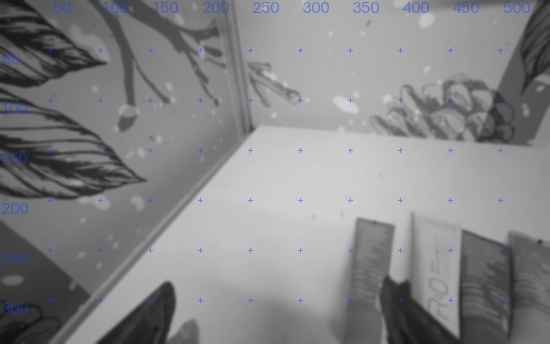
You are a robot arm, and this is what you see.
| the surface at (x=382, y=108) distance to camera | 0.486 metres |
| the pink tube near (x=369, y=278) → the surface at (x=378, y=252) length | 0.040 metres |
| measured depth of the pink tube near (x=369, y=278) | 0.202 metres |
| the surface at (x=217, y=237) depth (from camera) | 0.291 metres |
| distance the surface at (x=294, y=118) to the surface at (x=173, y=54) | 0.318 metres |
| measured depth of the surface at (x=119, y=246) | 0.327 metres |
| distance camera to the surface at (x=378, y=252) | 0.232 metres |
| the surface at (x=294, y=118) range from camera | 0.572 metres |
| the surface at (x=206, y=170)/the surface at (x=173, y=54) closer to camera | the surface at (x=173, y=54) |
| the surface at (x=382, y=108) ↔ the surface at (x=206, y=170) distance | 0.440 metres |
